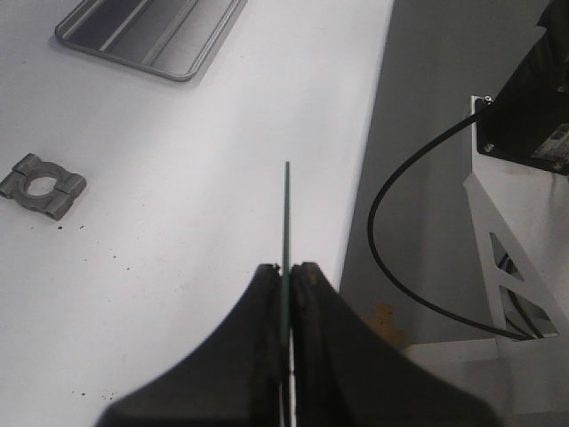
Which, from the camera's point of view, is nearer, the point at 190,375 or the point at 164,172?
the point at 190,375

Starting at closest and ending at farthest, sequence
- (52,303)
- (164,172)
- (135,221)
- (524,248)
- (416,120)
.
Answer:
(52,303) < (135,221) < (164,172) < (524,248) < (416,120)

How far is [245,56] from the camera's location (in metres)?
0.47

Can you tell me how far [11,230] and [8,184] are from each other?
0.04 metres

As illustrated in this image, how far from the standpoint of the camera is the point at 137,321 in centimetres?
30.0

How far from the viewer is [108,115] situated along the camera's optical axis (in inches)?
15.64

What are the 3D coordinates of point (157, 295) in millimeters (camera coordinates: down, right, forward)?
(73, -91, 312)

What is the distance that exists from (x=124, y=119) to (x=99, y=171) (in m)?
0.06

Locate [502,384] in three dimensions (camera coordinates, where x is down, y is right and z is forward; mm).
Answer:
(227, 259, 523)

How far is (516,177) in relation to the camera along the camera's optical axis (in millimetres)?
440

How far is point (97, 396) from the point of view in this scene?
0.27m

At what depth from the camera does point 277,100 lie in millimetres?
443

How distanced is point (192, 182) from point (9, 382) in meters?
0.18

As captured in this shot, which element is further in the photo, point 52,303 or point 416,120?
point 416,120

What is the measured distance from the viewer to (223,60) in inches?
18.31

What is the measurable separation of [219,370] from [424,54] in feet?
5.94

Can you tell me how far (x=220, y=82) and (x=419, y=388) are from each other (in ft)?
1.37

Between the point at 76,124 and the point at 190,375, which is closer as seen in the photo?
the point at 190,375

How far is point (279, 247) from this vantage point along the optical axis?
1.146ft

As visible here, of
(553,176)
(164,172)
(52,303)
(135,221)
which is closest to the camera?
(52,303)

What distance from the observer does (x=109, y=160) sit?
37.0 centimetres

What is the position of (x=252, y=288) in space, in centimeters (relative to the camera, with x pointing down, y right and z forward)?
(2.4, -0.8, 10.9)

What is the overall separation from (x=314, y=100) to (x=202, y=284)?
0.23m
